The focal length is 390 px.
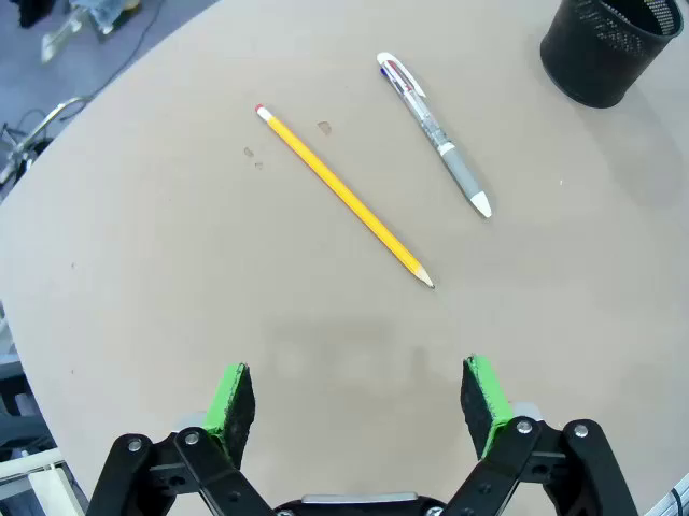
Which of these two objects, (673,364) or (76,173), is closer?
(673,364)

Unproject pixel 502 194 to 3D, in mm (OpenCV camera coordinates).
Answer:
(105, -46, 243)

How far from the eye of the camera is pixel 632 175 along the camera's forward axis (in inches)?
9.01

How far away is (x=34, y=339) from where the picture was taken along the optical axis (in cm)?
28.8

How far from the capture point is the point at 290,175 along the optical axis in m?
0.266

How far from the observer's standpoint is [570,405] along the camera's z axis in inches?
8.61

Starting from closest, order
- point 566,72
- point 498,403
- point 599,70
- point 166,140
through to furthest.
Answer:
point 498,403
point 599,70
point 566,72
point 166,140

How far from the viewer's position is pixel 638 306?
8.59 inches

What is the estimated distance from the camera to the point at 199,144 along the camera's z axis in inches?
11.06

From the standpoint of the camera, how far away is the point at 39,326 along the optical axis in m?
0.289

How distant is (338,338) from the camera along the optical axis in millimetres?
248

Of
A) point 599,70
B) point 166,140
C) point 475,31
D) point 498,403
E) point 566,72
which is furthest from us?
point 166,140

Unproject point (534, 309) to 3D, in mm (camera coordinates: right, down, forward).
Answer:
(123, 29, 231)

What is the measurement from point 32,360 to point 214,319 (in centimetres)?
22.3

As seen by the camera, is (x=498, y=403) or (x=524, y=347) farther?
(x=524, y=347)

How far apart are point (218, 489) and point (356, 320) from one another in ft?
0.577

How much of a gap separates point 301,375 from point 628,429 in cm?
23.9

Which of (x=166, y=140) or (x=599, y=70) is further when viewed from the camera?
(x=166, y=140)

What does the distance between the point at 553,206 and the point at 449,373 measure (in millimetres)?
132

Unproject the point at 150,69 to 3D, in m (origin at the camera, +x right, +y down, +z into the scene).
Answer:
(-0.180, -0.181, 0.301)

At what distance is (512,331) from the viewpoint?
9.11 inches

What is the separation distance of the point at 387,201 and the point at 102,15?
81.58 inches

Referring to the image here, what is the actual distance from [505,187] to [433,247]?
0.065 metres
